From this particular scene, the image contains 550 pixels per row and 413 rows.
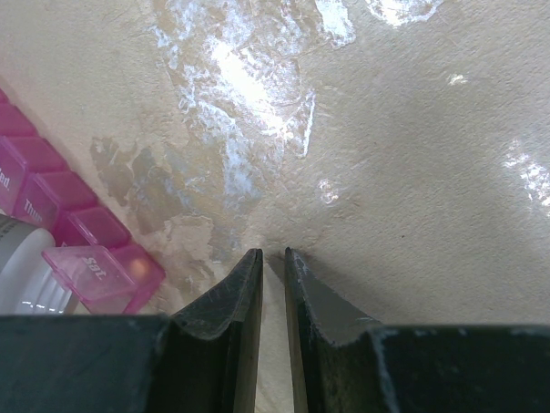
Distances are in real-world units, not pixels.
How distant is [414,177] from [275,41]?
72 mm

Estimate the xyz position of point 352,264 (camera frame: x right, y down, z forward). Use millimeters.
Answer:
(31, 23, 141)

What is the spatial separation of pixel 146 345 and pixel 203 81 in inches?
5.44

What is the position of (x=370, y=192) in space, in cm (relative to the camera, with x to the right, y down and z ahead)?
(3.5, -0.5, 13.2)

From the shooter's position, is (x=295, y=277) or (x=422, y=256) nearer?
(x=295, y=277)

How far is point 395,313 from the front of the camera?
0.451 ft

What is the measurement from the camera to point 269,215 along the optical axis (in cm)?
15.2

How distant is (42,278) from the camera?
5.65 inches

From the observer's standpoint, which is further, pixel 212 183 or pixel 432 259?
pixel 212 183

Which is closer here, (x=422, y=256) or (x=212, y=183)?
(x=422, y=256)

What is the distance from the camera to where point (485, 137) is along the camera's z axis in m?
0.113

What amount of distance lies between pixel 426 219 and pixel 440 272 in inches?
0.79

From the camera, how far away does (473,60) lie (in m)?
0.111

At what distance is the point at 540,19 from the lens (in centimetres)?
10.2

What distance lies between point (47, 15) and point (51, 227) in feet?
0.353

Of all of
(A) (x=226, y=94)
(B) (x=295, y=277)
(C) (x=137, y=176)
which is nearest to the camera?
(B) (x=295, y=277)

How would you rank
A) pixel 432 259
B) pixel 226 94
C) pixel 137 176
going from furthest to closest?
1. pixel 137 176
2. pixel 226 94
3. pixel 432 259

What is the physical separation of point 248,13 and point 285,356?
146 mm

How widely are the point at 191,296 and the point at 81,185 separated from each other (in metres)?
0.085

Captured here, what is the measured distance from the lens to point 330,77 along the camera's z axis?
130mm

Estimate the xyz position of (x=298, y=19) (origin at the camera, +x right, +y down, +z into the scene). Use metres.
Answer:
(0.008, -0.068, 0.131)

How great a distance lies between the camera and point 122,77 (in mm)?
170

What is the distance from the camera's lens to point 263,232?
6.11 inches
